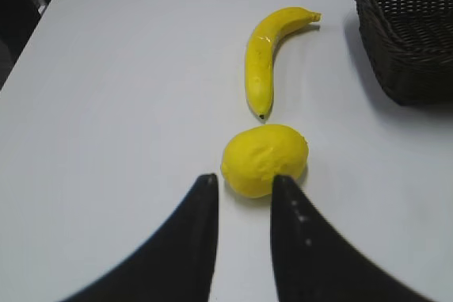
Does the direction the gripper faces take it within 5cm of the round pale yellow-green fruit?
No.
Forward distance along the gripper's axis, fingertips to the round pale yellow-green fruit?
20.7cm.
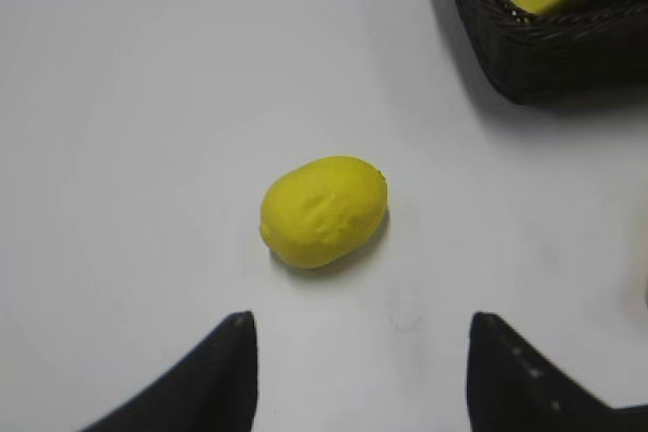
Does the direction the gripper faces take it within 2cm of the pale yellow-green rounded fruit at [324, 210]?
No.
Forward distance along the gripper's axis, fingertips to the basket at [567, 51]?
26.0cm.
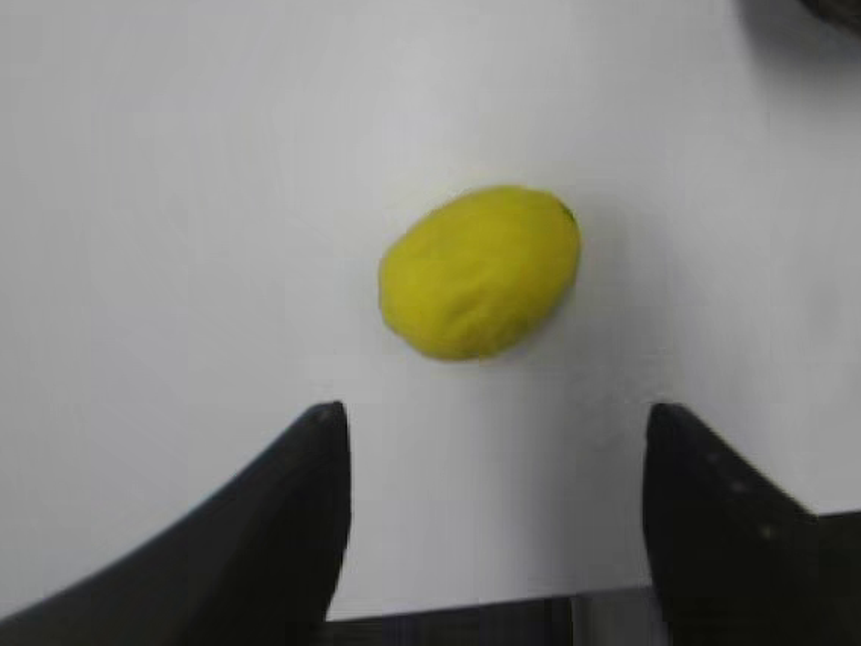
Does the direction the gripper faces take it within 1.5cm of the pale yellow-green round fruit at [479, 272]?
No.
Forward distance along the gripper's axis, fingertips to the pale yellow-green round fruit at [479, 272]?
16.0cm.
